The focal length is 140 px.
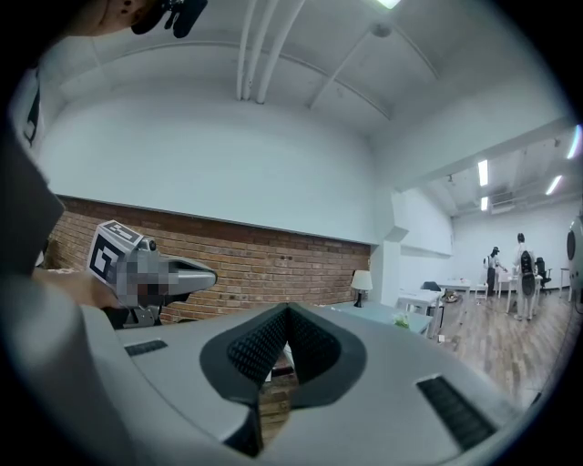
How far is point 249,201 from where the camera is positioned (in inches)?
37.88

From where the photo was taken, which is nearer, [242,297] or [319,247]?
[242,297]

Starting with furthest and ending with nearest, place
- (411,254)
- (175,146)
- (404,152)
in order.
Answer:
(411,254) > (404,152) > (175,146)

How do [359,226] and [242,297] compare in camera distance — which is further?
[359,226]

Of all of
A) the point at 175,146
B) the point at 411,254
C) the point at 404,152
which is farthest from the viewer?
the point at 411,254

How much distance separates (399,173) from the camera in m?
1.26

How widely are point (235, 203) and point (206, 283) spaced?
82.3 centimetres

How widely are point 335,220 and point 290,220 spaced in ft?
1.45

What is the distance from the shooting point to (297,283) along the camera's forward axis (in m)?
1.14

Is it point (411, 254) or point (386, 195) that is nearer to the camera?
point (386, 195)

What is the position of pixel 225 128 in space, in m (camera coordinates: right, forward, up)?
(-0.572, 0.962, 0.894)

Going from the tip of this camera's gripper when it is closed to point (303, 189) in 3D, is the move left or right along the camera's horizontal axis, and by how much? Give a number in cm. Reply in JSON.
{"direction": "right", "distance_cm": 11.2}

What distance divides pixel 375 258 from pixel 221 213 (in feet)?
5.24

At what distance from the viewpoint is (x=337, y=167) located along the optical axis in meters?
1.32

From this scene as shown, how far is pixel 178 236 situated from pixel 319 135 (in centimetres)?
165.3

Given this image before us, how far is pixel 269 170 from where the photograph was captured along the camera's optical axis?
3.442 ft

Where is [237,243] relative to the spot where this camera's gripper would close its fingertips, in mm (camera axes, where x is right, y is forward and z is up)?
(-407, 904, -39)

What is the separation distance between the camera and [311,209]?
3.729ft

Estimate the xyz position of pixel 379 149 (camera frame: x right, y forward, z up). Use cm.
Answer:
(119.2, 151.3, 111.0)

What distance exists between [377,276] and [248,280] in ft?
4.39

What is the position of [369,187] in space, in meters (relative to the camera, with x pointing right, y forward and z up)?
(0.930, 1.470, 0.532)

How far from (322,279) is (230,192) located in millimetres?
1077

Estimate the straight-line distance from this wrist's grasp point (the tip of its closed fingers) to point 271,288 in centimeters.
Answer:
104.3

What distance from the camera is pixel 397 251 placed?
1.41m

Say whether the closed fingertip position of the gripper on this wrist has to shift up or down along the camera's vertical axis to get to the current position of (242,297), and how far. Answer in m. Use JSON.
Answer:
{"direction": "down", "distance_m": 0.451}

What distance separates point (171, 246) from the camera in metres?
0.83

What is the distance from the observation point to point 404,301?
4.152 feet
